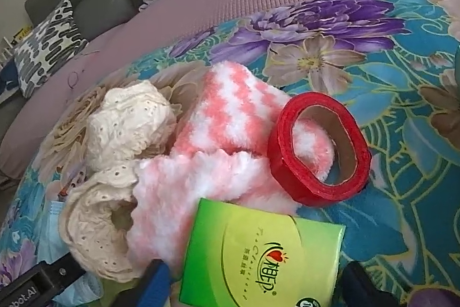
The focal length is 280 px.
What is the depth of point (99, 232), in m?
0.136
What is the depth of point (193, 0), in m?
0.464
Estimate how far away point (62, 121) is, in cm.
40.3
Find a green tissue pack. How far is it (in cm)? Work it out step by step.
Pixel: (256, 265)
Opposite edges: (186, 252), (335, 280)
Span in the image = √((335 - 186)² + (280 - 252)²) = 152 px
Real span ≈ 6.1 cm
Depth = focal length × real span / span in the image = 280 × 6.1 / 152 = 11.2 cm
